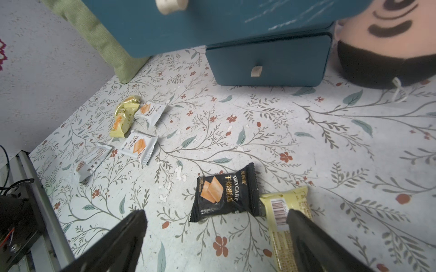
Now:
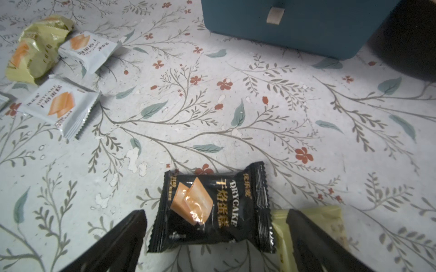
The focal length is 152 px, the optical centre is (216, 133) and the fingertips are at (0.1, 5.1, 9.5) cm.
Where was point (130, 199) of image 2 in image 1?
[178, 196]
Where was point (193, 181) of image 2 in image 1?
[212, 178]
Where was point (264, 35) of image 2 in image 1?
[255, 82]
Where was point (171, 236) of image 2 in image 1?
[202, 210]
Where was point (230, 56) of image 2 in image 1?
[234, 99]
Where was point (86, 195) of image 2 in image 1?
[154, 196]
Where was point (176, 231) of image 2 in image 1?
[204, 207]
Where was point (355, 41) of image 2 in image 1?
[314, 74]
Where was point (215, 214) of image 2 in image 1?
[225, 195]
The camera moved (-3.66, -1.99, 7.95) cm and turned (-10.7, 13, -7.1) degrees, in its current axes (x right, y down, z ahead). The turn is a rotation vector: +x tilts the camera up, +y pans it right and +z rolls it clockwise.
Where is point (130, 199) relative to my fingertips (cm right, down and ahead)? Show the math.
Match in image 1: (178, 196)
Lens distortion: small
With the camera's turn undone = (178, 196) rotated by (10.7, -13, 7.1) degrees = (136, 161)
Parallax in y = 161 − 199 = -38 px
Pixels from centre = 161 − 133 = 28 px
Depth = (focal length × move down − pixels from centre × move ahead) ÷ parallax = (152 × (-1.99) − 28 × 7.95) ÷ (-38) = (-302.48 − 222.6) ÷ (-38) = -525.08 ÷ (-38) = 13.8 cm
Right of the camera ≈ -7.8 cm
Down from the camera ≈ 5.6 cm
From the fingertips = (right, down, depth) − fingertips = (-7.8, 5.6, 13.8) − (0.1, 5.1, 9.5) = (-7.9, 0.5, 4.3) cm
If I closed now, would that point be between the fingertips? no
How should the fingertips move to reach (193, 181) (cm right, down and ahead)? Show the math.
Match in image 1: (212, 178)
Lens distortion: small
With the camera's turn undone = (212, 178) rotated by (10.7, -13, 7.1) degrees = (174, 146)
Parallax in y = 146 − 181 = -35 px
Pixels from centre = 146 − 133 = 13 px
Depth = (focal length × move down − pixels from centre × move ahead) ÷ parallax = (152 × (-1.99) − 13 × 7.95) ÷ (-35) = (-302.48 − 103.35) ÷ (-35) = -405.83 ÷ (-35) = 11.6 cm
Right of the camera ≈ -1.7 cm
Down from the camera ≈ 3.4 cm
From the fingertips = (right, down, depth) − fingertips = (-1.7, 3.4, 11.6) − (0.1, 5.1, 9.5) = (-1.8, -1.7, 2.1) cm
If I closed now, would that point be between the fingertips? no
